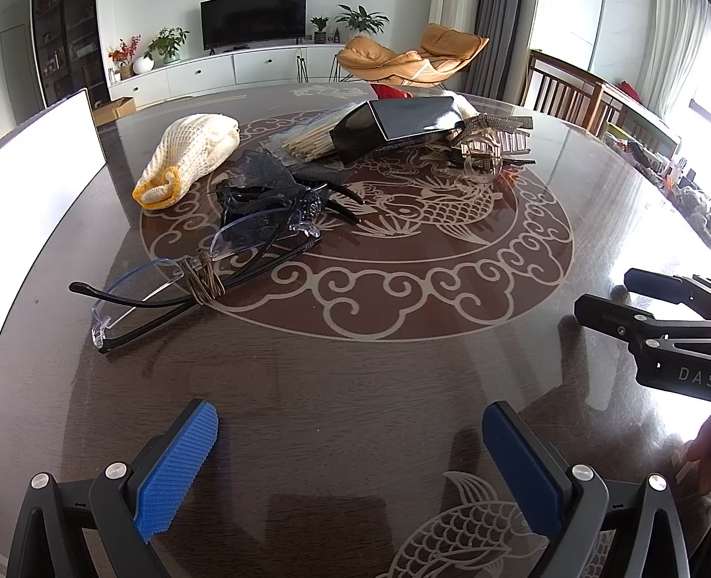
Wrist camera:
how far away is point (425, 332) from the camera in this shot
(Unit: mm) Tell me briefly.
The depth of point (425, 332) is 143 mm.
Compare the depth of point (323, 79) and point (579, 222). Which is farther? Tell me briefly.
For point (323, 79) versus point (579, 222), the deeper object is point (323, 79).
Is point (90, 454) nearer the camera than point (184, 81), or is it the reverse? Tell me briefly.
For point (90, 454) versus point (184, 81), closer to the camera is point (90, 454).
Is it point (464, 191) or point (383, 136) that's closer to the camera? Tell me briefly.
Between point (383, 136) and point (464, 191), the nearer to the camera turns out to be point (383, 136).
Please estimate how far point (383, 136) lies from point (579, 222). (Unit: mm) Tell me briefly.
The estimated distance from point (579, 222) to point (383, 136) is 194 mm.
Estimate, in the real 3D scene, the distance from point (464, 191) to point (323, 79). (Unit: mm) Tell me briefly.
Point (464, 191) and point (323, 79) sit about 2702 mm from each other.
